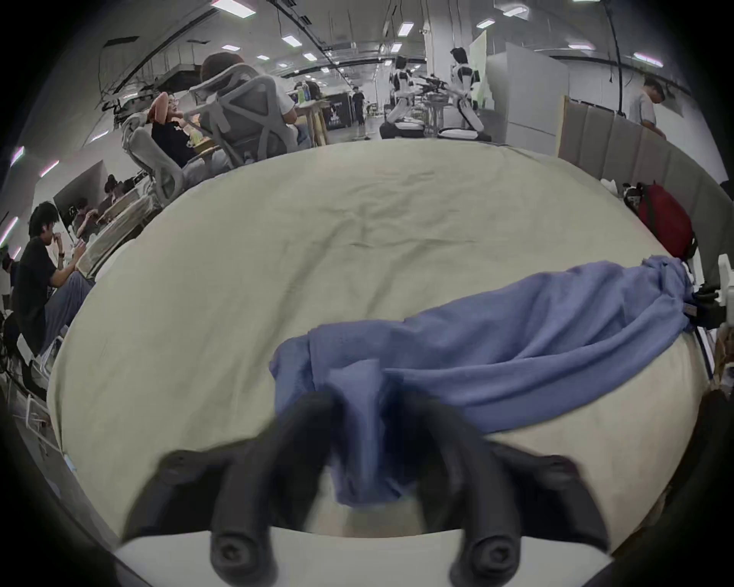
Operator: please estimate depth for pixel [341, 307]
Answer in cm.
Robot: 17.5 cm
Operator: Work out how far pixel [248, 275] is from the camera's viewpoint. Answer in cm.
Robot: 21.8 cm
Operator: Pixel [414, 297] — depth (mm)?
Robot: 175 mm
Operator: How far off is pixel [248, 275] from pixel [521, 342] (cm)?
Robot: 26.1 cm
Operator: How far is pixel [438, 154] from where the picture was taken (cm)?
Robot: 52.3 cm
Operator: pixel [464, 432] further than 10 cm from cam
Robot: Nope
